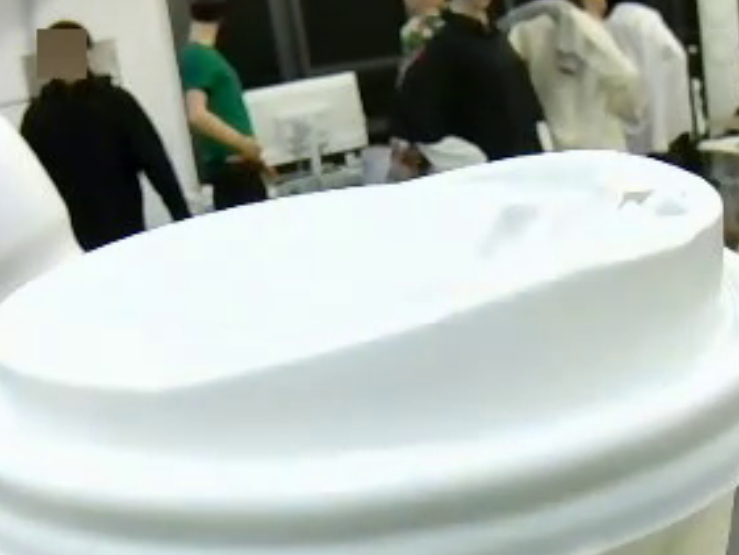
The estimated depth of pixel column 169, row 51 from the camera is 647.3 cm.
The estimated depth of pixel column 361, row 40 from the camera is 695.9 cm.
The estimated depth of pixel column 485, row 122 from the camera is 308.4 cm.
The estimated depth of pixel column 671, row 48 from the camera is 442.7 cm.
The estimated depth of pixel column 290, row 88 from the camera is 499.8 cm.
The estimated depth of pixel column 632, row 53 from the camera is 441.7 cm.
